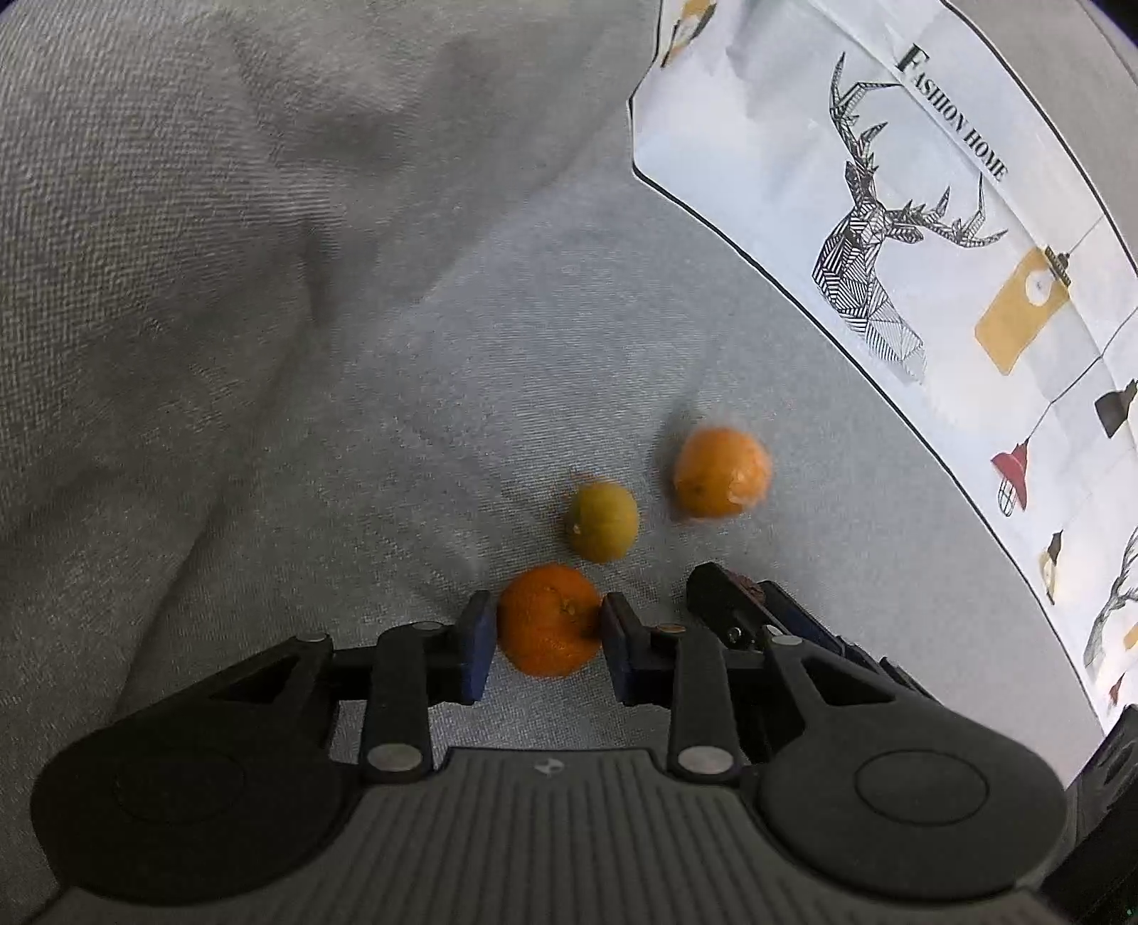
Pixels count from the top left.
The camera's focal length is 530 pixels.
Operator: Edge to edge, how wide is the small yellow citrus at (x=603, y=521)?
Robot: about 27mm
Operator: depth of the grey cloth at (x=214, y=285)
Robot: about 87mm
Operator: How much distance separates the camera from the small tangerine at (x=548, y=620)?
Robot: about 138mm
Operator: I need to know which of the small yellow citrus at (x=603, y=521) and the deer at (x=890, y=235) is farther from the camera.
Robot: the deer
